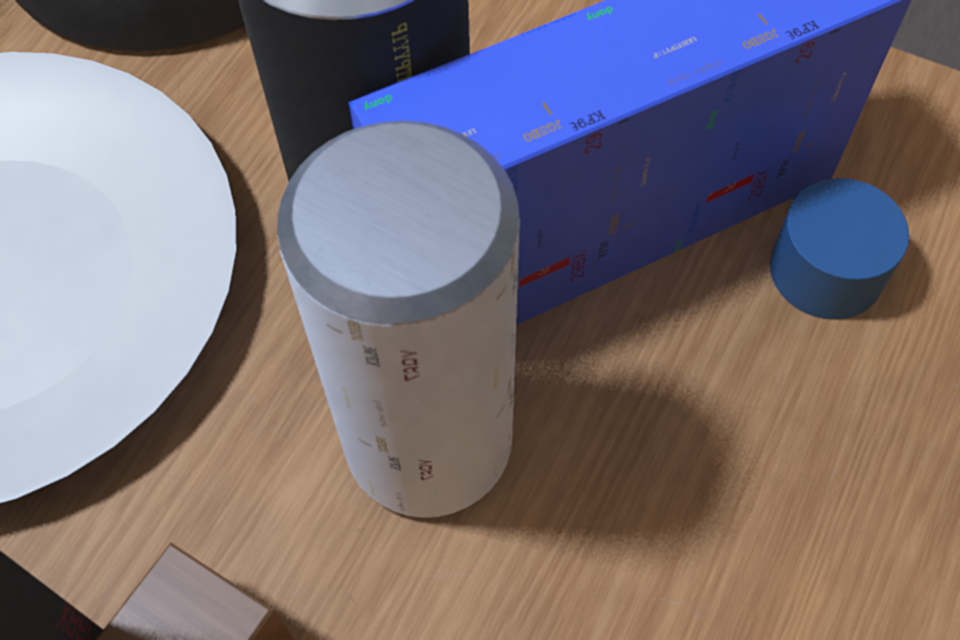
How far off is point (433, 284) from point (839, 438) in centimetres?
18.3

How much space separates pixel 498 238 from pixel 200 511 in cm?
16.3

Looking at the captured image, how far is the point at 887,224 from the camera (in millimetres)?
366

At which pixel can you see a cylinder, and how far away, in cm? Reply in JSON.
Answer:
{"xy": [838, 248], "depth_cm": 36.2}

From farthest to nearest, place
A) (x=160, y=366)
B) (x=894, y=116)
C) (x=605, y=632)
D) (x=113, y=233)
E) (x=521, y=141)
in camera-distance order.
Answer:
(x=894, y=116) > (x=113, y=233) > (x=160, y=366) > (x=605, y=632) > (x=521, y=141)

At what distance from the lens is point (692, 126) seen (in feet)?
1.074

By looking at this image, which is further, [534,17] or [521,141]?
[534,17]

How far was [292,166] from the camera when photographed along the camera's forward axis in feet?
1.209

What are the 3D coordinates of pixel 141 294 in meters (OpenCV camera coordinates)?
(-0.114, -0.009, 0.381)

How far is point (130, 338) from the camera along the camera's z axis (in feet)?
1.217

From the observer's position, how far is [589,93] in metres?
0.309

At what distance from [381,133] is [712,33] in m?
0.117

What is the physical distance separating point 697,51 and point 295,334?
0.160 meters

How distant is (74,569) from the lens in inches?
13.52

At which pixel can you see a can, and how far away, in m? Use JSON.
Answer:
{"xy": [409, 307], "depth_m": 0.234}

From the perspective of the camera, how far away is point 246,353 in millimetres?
378

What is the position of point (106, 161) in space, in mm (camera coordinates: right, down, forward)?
(-134, -57, 406)

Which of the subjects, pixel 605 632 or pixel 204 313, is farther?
pixel 204 313

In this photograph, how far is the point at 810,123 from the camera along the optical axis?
1.187ft
